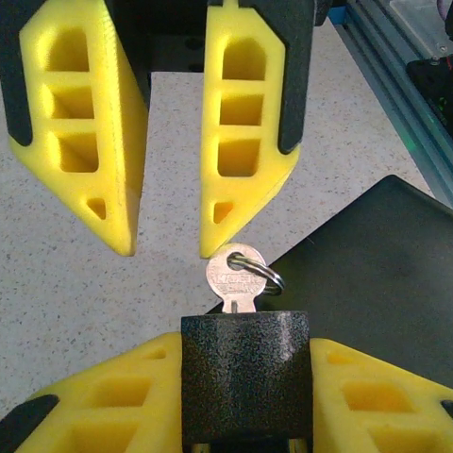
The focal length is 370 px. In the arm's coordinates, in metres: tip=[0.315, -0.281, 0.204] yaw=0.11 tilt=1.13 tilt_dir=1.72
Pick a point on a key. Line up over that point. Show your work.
Key: pixel (235, 276)
Going straight down, the gripper lands at: (247, 360)
Gap right in the image ~ -0.003 m
Gap up in the image ~ 0.019 m
Image right, in the arm's axes = (cos(yaw), sin(yaw)) = (cos(0.11), sin(0.11)) = (0.994, 0.110)
Image up, in the arm's axes = (-sin(yaw), cos(yaw)) = (-0.110, 0.994)
Move = gap right * image right + gap up * image up = -0.003 * (0.994, 0.110) + 0.019 * (-0.110, 0.994) = (-0.005, 0.019) m
Goal = tip + move = (0.315, -0.281) + (-0.005, 0.019) = (0.310, -0.262) m
Length of the move = sqrt((-0.005)**2 + 0.019**2) = 0.01965 m
Lined up before the move (within 0.02 m)? 0.01965 < 0.02, so yes
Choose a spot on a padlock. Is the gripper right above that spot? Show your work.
Padlock: pixel (244, 373)
Going straight down, the gripper lands at: (247, 360)
Gap right in the image ~ 0.000 m
Gap up in the image ~ -0.006 m
Image right, in the arm's axes = (cos(yaw), sin(yaw)) = (cos(0.11), sin(0.11)) = (0.994, 0.110)
Image up, in the arm's axes = (-sin(yaw), cos(yaw)) = (-0.110, 0.994)
Move = gap right * image right + gap up * image up = 0.000 * (0.994, 0.110) + (-0.006) * (-0.110, 0.994) = (0.001, -0.006) m
Goal = tip + move = (0.315, -0.281) + (0.001, -0.006) = (0.316, -0.287) m
Length of the move = sqrt(0.001**2 + (-0.006)**2) = 0.006 m
Lined up (within 0.02 m)? 0.006 < 0.02, so yes
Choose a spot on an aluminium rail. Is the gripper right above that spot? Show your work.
Aluminium rail: pixel (451, 174)
Going straight down, the gripper lands at: (247, 360)
Gap right in the image ~ 0.199 m
Gap up in the image ~ 0.251 m
Image right, in the arm's axes = (cos(yaw), sin(yaw)) = (cos(0.11), sin(0.11)) = (0.994, 0.110)
Image up, in the arm's axes = (-sin(yaw), cos(yaw)) = (-0.110, 0.994)
Move = gap right * image right + gap up * image up = 0.199 * (0.994, 0.110) + 0.251 * (-0.110, 0.994) = (0.170, 0.271) m
Goal = tip + move = (0.315, -0.281) + (0.170, 0.271) = (0.485, -0.010) m
Length of the move = sqrt(0.170**2 + 0.271**2) = 0.320 m
Lined up (within 0.02 m)? 0.320 >= 0.02, so no
